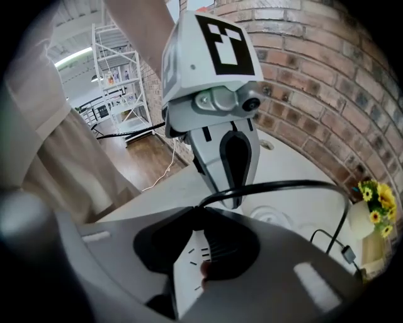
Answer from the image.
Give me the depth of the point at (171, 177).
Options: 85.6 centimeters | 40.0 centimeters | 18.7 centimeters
18.7 centimeters
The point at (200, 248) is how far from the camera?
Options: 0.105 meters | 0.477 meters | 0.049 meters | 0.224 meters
0.105 meters
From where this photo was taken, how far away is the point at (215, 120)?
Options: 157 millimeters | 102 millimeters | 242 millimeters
102 millimeters
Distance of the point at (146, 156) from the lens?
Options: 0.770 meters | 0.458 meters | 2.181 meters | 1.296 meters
1.296 meters
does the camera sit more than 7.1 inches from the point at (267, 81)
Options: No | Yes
Yes
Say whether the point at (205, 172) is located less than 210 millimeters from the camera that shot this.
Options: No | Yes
Yes
